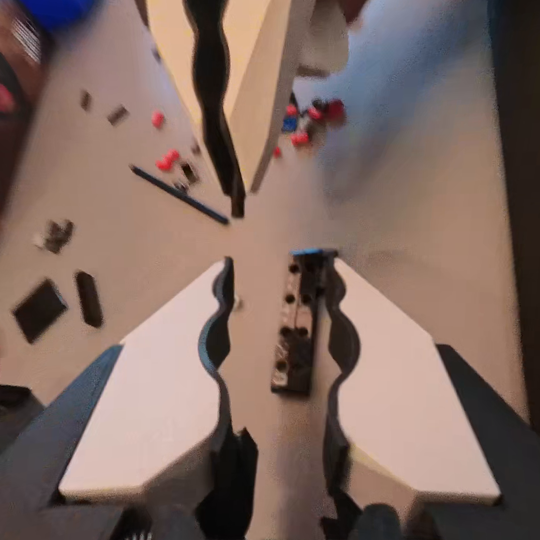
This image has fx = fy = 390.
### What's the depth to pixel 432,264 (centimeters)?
Looks like 17.5 centimeters.

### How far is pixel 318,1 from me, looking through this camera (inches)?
Around 5.7 inches.

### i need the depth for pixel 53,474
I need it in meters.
About 0.063 meters.

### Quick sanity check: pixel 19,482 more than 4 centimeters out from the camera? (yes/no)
yes

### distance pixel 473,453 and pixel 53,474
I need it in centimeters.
It comes to 7.2 centimeters.

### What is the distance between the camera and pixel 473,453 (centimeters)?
Around 6.4 centimeters.

